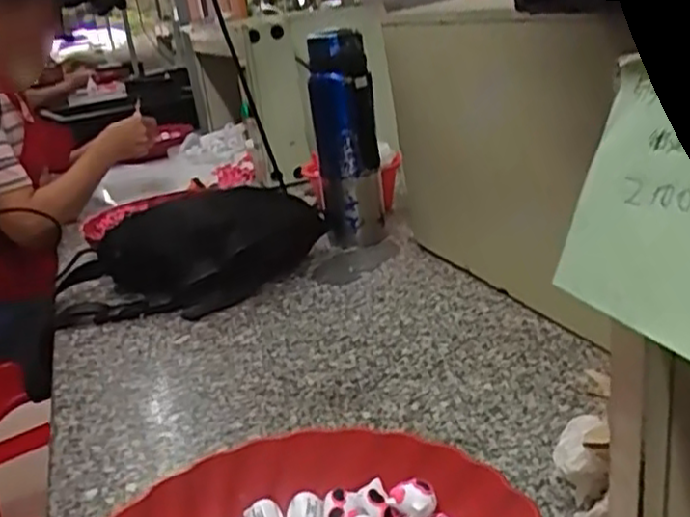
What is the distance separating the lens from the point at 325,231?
3.169 ft

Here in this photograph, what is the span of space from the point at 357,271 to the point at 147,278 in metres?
0.254

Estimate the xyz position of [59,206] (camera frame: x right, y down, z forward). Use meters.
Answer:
(-0.535, -0.097, 1.353)

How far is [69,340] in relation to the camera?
79.6cm

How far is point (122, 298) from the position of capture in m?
0.898

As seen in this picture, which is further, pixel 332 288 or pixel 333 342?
pixel 332 288

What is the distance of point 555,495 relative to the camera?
17.85 inches

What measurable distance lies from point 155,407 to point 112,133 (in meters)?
0.861

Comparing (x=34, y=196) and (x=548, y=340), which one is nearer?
(x=548, y=340)

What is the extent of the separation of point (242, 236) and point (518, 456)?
0.427 metres

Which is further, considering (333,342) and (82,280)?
(82,280)

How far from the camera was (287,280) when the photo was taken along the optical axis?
2.840 ft

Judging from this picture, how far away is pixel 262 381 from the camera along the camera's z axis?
645mm

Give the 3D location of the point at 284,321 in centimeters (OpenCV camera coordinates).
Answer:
(-6.4, 6.6, 75.9)

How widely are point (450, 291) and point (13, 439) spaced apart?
1.531m

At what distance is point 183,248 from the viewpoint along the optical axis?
0.809 meters

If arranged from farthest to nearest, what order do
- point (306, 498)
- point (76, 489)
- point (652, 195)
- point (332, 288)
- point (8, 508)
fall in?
point (8, 508) → point (332, 288) → point (76, 489) → point (306, 498) → point (652, 195)

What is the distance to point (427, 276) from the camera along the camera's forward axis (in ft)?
2.679

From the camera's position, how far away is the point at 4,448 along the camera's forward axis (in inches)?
73.94

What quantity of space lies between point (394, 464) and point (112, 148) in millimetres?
1107

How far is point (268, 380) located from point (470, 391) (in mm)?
181

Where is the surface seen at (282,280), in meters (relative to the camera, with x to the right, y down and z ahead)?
(-0.077, 0.027, 0.885)

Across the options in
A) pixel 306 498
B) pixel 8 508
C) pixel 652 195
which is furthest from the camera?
pixel 8 508
